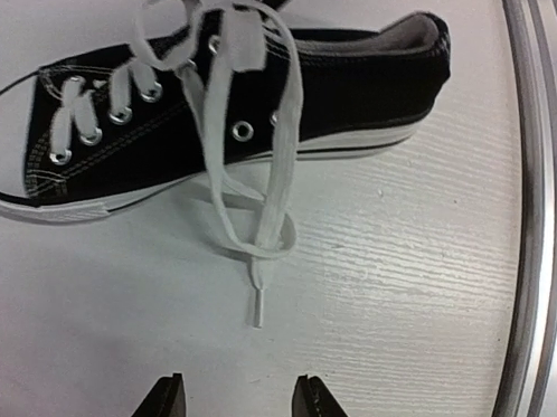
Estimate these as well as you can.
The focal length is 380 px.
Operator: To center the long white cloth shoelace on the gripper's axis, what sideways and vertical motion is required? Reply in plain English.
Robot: It needs 1 mm left and 79 mm up.
